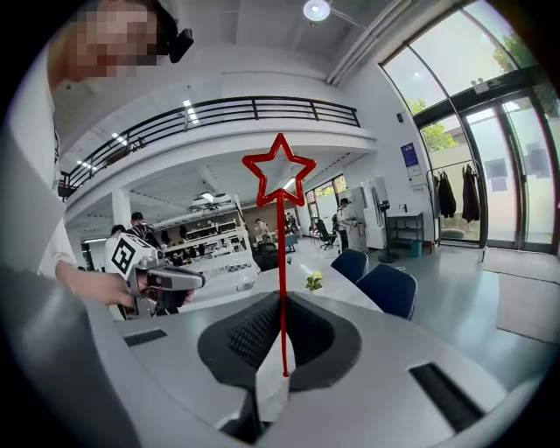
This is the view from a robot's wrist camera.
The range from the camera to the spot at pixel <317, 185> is 5.67 meters.
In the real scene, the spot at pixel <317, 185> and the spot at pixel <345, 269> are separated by 5.21 meters, point to point.
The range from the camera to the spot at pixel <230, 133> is 1.85 meters.
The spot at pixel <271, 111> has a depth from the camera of 2.32 meters.
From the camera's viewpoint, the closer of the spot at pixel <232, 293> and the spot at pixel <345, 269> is the spot at pixel <345, 269>.
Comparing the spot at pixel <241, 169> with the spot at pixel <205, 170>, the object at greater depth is the spot at pixel <241, 169>.
